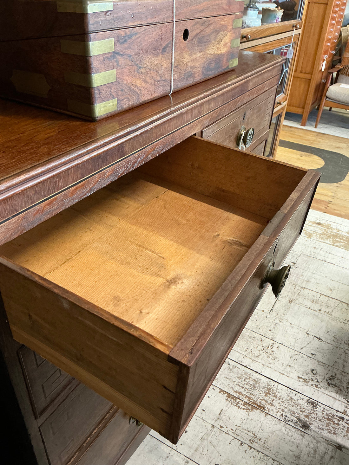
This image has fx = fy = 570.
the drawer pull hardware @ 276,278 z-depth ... 787mm
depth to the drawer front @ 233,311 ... 687mm
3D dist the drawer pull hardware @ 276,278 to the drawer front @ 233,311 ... 127mm
